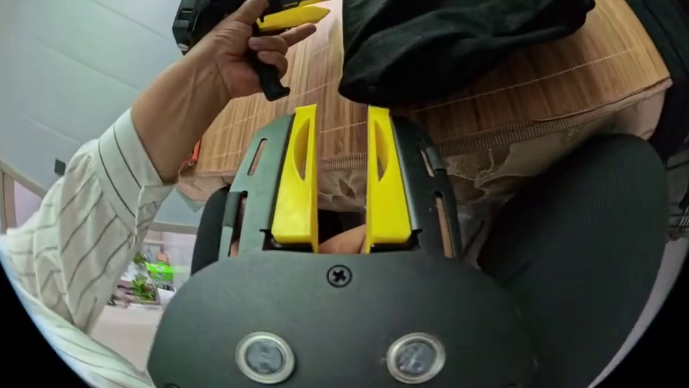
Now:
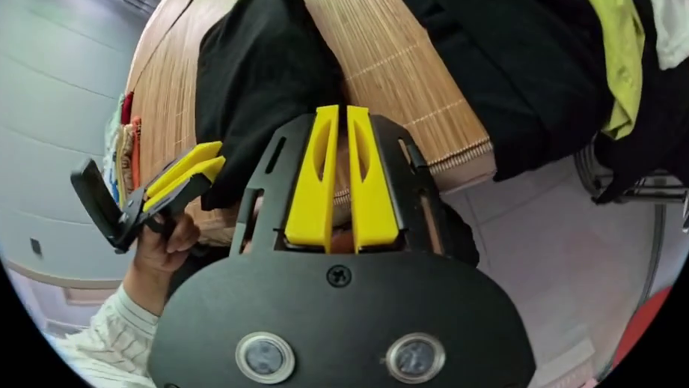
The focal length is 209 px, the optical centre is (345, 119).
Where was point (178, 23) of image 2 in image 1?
out of view
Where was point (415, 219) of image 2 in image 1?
on the gripper
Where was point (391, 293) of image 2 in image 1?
on the gripper
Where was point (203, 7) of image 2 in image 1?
out of view
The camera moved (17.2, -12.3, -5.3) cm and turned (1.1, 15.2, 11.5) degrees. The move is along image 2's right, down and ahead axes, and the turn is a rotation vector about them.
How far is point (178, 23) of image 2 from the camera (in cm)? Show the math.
Same point in image 1: out of view, so can't triangulate
Estimated depth: about 68.0 cm
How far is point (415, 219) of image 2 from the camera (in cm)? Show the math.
Same point in image 1: it moves with the camera, so can't triangulate
Estimated depth: about 6.4 cm
